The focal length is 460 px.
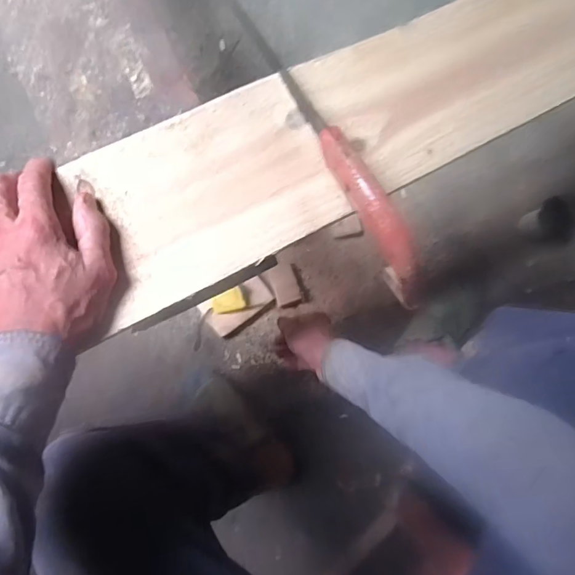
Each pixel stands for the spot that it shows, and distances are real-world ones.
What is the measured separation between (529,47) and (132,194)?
38.4 centimetres

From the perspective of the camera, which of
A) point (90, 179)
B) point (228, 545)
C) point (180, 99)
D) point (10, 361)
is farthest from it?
point (228, 545)

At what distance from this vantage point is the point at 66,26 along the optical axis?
0.399 metres

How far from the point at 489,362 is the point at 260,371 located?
0.406m

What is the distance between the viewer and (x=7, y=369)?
27.8 centimetres

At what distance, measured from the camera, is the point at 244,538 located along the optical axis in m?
0.780

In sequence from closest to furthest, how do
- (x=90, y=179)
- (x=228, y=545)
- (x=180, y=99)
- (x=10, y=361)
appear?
(x=10, y=361)
(x=90, y=179)
(x=180, y=99)
(x=228, y=545)

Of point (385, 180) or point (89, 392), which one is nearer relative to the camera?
point (385, 180)

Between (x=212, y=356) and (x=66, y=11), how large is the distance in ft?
1.825

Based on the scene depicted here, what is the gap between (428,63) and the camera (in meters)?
0.408

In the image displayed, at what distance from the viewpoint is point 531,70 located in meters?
0.417

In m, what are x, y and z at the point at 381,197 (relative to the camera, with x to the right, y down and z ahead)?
(0.067, -0.064, 0.325)

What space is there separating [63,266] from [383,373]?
0.329 metres

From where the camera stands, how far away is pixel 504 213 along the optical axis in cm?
81.8

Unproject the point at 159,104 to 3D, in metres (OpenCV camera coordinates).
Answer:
(-0.111, -0.159, 0.397)

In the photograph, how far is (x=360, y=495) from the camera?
78.7cm

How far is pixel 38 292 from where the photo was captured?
0.307 metres

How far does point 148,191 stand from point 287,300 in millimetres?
497

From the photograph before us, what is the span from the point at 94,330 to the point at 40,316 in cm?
3.9

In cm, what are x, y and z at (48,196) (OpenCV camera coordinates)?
(-17.5, -6.7, 33.4)

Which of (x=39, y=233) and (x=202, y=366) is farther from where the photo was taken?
(x=202, y=366)

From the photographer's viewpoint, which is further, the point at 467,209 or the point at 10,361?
the point at 467,209

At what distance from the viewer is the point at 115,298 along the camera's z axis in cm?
34.7
